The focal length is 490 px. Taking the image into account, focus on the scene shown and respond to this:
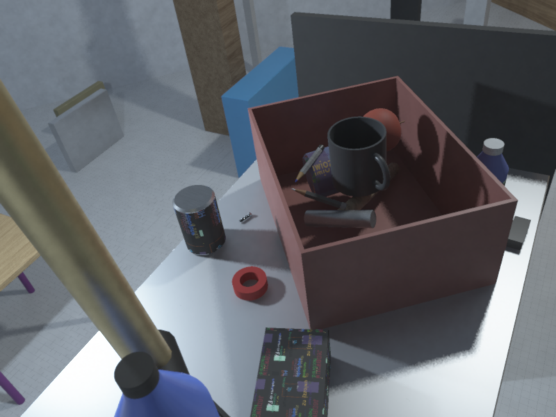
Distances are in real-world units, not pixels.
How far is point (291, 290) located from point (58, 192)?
515mm

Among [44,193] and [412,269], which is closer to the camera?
[44,193]

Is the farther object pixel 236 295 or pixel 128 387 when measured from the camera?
pixel 236 295

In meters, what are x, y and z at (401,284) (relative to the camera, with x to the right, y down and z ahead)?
(0.179, 0.111, 0.713)

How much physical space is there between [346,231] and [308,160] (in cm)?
14.8

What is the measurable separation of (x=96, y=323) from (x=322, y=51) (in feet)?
2.85

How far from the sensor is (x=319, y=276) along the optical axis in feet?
2.17

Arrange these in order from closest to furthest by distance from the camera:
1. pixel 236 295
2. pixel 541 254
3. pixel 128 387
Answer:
pixel 128 387, pixel 236 295, pixel 541 254

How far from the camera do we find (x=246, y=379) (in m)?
0.69

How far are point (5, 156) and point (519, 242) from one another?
0.76 meters

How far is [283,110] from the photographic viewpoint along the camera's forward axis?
3.091 feet

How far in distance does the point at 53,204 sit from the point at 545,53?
0.90 metres

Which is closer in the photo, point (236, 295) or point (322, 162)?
point (236, 295)

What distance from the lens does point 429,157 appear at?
2.902 feet

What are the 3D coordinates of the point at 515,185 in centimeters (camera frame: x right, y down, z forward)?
(45.0, -4.3, 93.0)

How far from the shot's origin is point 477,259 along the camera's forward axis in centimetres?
71.6

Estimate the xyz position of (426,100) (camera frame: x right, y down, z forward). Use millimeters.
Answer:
(323, -235, 1067)

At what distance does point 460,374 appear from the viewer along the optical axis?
659 millimetres

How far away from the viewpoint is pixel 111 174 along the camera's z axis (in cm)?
273.3

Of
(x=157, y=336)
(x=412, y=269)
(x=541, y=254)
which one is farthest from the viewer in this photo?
(x=541, y=254)

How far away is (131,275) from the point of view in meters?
2.13

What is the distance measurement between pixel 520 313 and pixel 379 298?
1.28 meters

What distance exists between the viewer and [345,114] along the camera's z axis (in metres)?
0.98
